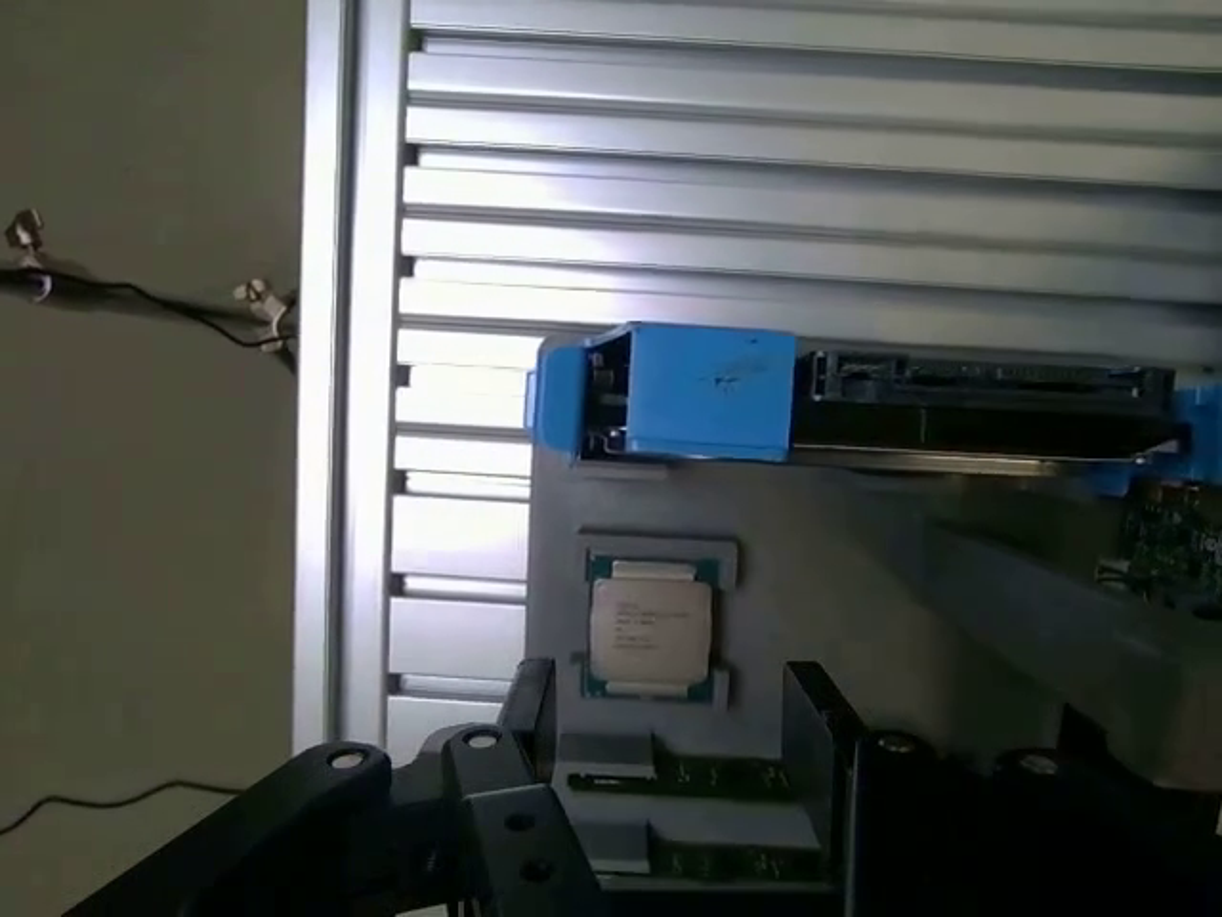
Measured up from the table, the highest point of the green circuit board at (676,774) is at 2.8 centimeters.
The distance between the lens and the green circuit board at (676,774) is 26.7 centimeters.
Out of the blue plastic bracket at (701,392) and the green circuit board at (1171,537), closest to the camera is the blue plastic bracket.
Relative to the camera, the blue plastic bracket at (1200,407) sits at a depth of 11.8 centimeters.
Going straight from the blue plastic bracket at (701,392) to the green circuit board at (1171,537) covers 19.1 centimeters.
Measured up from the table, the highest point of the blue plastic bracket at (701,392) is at 16.6 centimeters.
